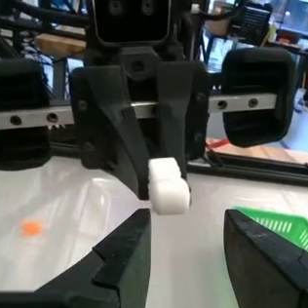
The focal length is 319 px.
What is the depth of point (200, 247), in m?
0.446
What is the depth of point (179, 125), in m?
0.155
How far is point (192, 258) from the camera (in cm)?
42.4
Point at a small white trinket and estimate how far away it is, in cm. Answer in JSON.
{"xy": [168, 185], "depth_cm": 12.2}
